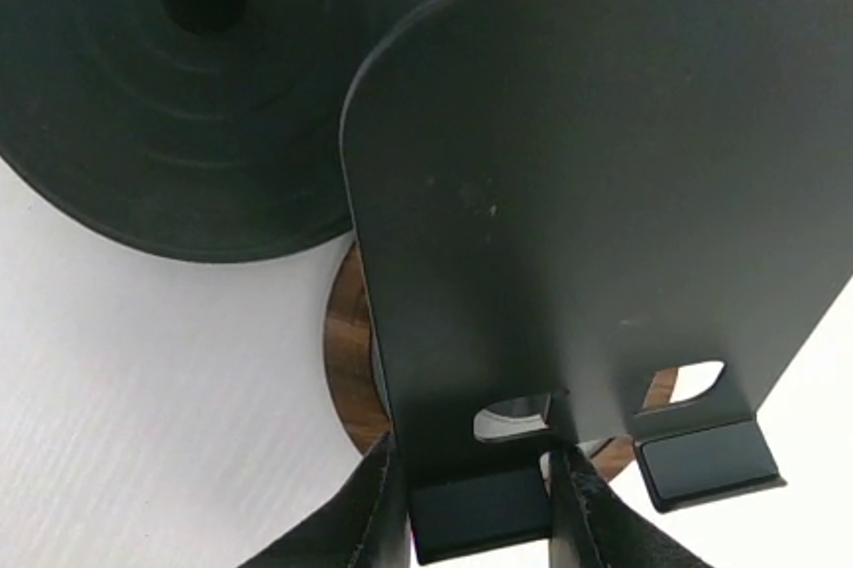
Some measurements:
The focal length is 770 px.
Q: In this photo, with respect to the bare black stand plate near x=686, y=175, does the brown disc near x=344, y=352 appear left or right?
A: Left.
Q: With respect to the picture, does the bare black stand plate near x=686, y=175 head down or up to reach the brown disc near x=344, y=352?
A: Down.
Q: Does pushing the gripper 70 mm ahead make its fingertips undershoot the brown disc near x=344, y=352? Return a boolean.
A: False
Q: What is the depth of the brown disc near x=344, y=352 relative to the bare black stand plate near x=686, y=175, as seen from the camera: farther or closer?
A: Farther.
